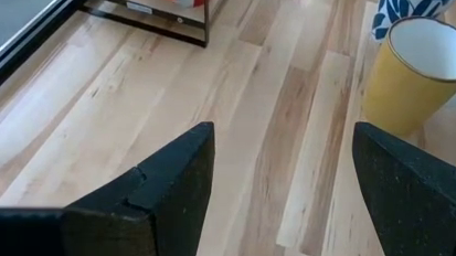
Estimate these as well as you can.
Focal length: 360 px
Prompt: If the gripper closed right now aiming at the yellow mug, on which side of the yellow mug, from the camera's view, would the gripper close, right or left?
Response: left

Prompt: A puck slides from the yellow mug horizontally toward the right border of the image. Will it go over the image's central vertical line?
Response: no

